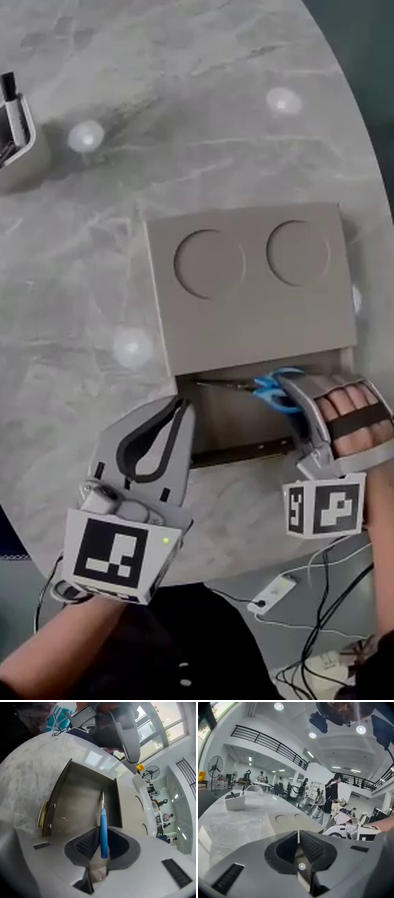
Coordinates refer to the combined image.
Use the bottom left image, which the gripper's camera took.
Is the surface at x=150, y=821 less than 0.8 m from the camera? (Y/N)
Y
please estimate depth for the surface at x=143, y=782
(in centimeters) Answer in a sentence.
The surface at x=143, y=782 sits 31.9 cm from the camera.
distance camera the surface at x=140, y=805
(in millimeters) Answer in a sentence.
Relative to the camera, the surface at x=140, y=805 sits at a depth of 184 mm.
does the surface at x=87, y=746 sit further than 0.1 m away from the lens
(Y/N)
Y
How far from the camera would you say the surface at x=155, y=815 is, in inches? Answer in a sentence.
The distance from the camera to the surface at x=155, y=815 is 24.8 in.
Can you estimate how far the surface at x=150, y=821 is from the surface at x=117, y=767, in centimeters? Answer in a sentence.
Measured point to point, the surface at x=117, y=767 and the surface at x=150, y=821 are 49.2 cm apart.
